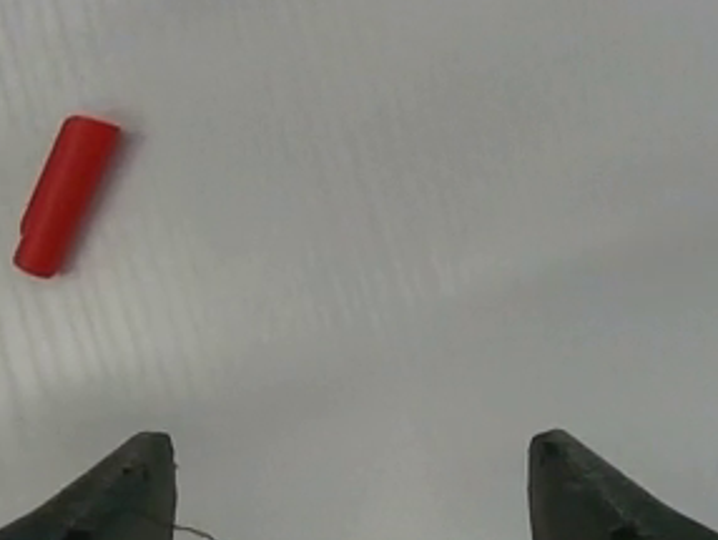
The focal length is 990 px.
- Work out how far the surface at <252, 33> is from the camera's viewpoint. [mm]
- 238 mm.
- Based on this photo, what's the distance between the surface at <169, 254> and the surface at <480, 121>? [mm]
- 82 mm.
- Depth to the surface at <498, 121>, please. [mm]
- 231 mm.
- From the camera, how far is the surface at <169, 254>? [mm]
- 244 mm.
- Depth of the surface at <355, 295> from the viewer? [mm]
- 238 mm.
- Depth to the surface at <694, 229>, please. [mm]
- 227 mm.
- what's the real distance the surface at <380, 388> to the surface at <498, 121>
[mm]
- 69 mm.
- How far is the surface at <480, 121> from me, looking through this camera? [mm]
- 232 mm.
